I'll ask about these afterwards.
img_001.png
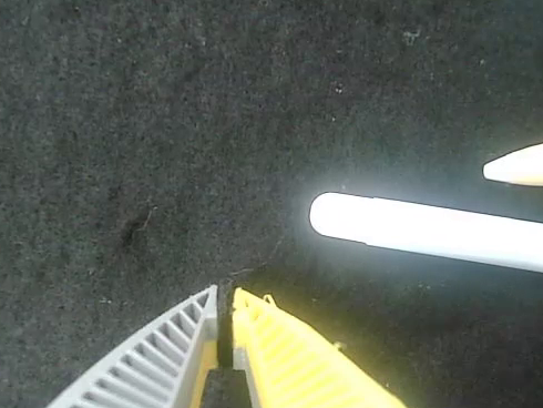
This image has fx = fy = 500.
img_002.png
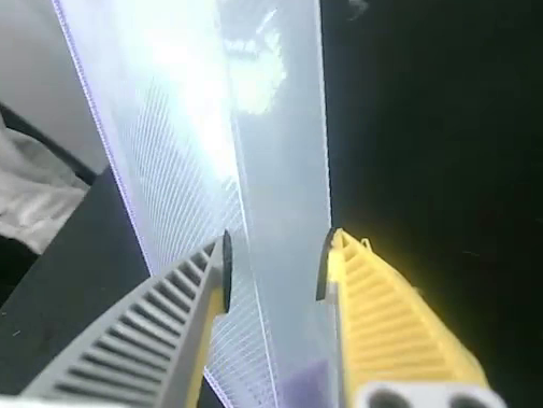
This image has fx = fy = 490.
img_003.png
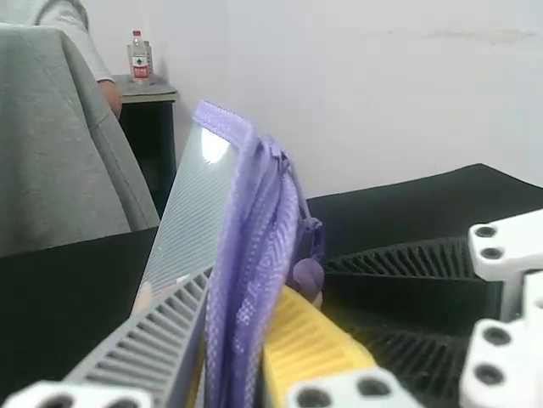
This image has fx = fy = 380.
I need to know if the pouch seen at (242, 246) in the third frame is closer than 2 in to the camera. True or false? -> False
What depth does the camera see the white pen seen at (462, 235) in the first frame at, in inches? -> 5.5 in
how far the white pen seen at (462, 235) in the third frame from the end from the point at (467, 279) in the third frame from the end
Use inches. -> 0.6 in
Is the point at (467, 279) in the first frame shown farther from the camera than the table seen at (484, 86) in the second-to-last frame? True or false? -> False
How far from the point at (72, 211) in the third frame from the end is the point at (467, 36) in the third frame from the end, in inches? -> 5.1 in
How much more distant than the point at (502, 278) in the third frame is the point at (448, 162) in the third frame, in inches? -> 25.9 in
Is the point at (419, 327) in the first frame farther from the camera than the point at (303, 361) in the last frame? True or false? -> True
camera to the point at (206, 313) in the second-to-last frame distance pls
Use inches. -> 4.4 in
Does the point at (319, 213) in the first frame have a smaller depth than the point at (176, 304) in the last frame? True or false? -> False
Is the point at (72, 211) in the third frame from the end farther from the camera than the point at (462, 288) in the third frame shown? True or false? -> True
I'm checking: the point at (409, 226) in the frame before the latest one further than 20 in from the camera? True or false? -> False
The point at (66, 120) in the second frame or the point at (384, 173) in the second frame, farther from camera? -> The point at (66, 120) in the second frame
